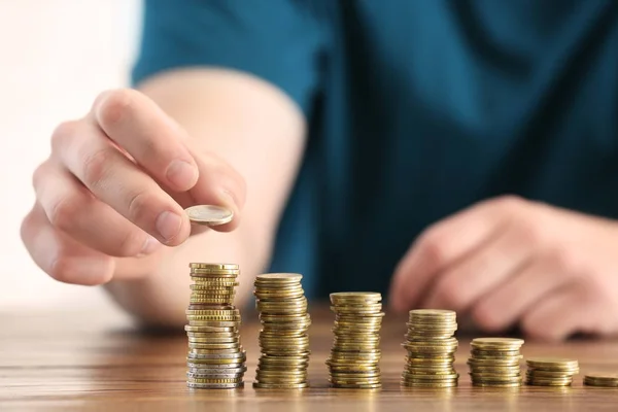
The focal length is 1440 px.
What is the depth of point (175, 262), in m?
0.877
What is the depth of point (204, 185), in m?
0.663
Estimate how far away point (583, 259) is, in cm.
87.5
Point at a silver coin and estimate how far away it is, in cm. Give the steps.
Location: (217, 355)
Endpoints: (186, 355), (245, 355)
Apparent size = 245 - 186 = 59 px
Physical size: about 2.5 cm
Distance = focal length * physical size / apparent size = 1440 * 2.5 / 59 = 61.0 cm
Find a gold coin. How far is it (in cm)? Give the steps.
Location: (430, 384)
Endpoints: (401, 384), (456, 384)
Apparent size = 456 - 401 = 55 px
Physical size: about 2.4 cm
Distance = focal length * physical size / apparent size = 1440 * 2.4 / 55 = 62.8 cm
